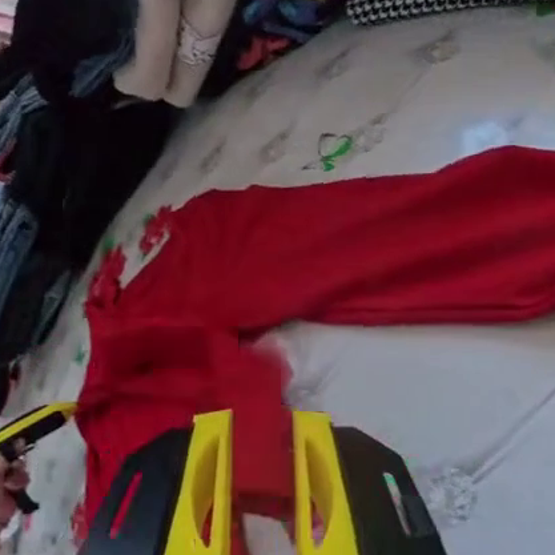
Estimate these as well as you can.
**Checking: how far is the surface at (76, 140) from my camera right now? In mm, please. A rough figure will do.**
610

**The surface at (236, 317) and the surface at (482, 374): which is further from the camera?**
surface at (236, 317)

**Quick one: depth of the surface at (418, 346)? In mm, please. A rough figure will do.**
228

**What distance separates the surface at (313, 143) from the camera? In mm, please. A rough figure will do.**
389

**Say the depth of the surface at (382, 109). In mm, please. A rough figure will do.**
344

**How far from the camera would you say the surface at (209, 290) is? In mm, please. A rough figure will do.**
384

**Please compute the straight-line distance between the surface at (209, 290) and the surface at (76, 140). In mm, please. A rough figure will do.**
446

